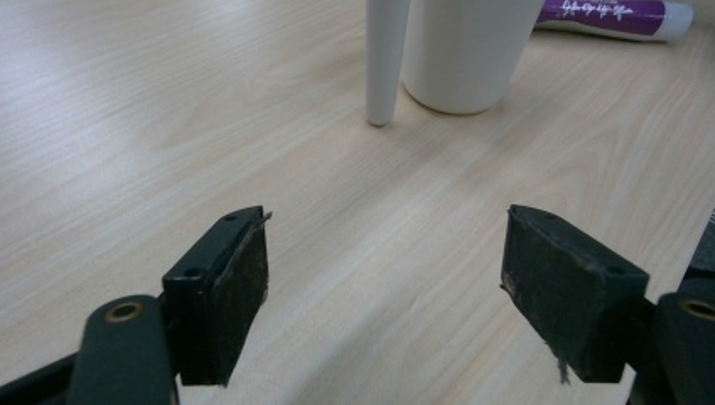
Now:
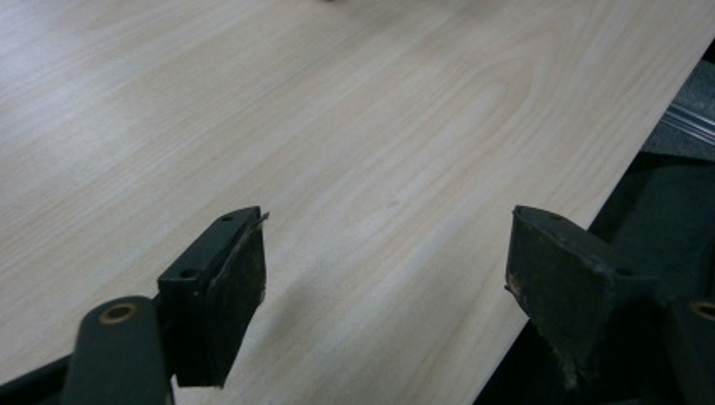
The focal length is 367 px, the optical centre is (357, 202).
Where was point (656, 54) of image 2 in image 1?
[677, 196]
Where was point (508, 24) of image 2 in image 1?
[540, 159]
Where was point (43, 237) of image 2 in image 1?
hidden
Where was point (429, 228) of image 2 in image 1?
[485, 375]
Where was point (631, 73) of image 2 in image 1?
[656, 214]
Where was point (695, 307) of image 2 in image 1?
on the gripper
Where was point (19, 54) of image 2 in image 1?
[100, 170]
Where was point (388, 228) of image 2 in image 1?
[447, 373]
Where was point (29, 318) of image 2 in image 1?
out of view
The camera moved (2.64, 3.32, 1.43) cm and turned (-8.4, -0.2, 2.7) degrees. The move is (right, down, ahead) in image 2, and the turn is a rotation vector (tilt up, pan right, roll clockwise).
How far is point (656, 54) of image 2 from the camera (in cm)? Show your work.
In image 1: (677, 196)
Lens distortion: small
Corrected for the turn = (677, 196) rotated by (8.4, 0.2, -2.7) degrees = (683, 126)
Disparity in y = 126 - 54 = 72 px
Pixels from centre = 126 - 202 = -76 px
Depth = (focal length * move down - pixels from centre * move ahead) / disparity = (367 * 3.32 - (-76) * 1.43) / 72 = (1218.44 - (-108.68)) / 72 = 1327.12 / 72 = 18.4 cm
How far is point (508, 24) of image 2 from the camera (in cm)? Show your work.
In image 1: (540, 159)
Lens distortion: small
Corrected for the turn = (540, 159) rotated by (8.4, 0.2, -2.7) degrees = (544, 94)
Disparity in y = 94 - 24 = 70 px
Pixels from centre = 94 - 202 = -108 px
Depth = (focal length * move down - pixels from centre * move ahead) / disparity = (367 * 3.32 - (-108) * 1.43) / 70 = (1218.44 - (-154.44)) / 70 = 1372.88 / 70 = 19.6 cm
